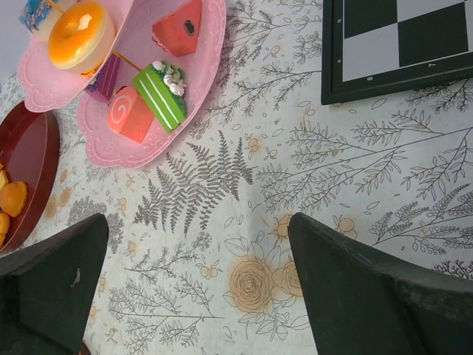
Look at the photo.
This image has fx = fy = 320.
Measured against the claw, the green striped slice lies left.
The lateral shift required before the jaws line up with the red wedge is 2.1 cm to the left.
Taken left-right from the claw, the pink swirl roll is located 7.8 cm to the left.
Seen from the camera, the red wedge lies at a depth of 35.4 cm.
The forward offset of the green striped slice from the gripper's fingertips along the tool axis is 20.9 cm.
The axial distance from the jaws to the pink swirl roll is 21.2 cm.
